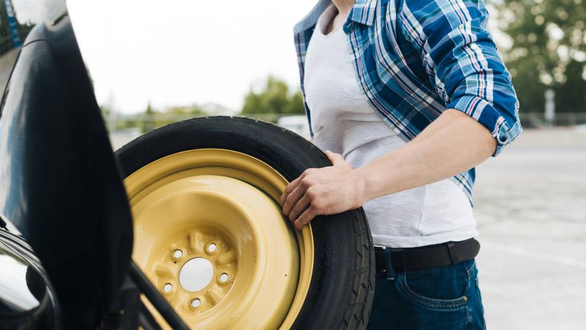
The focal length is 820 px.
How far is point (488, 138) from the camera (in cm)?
147.0
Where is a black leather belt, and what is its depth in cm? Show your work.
Location: (425, 256)
Opposite edges: (376, 260), (479, 249)
Apparent span = √((479 - 376)² + (260 - 249)²) = 104 px
Real span ≈ 21.4 cm
Depth = focal length × real span / apparent span = 820 × 21.4 / 104 = 168.7 cm
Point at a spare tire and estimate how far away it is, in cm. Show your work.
Location: (243, 228)
Opposite edges: (126, 145), (366, 323)
Apparent span = √((366 - 126)² + (323 - 145)²) = 299 px
Real span ≈ 55.1 cm
Depth = focal length × real span / apparent span = 820 × 55.1 / 299 = 151.1 cm
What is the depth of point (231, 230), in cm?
152.4
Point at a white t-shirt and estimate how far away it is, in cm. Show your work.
Location: (374, 141)
Opposite edges: (309, 44), (438, 243)
Apparent span = √((438 - 309)² + (243 - 44)²) = 237 px
Real span ≈ 49.9 cm
Depth = focal length × real span / apparent span = 820 × 49.9 / 237 = 172.6 cm
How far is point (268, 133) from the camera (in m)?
1.560
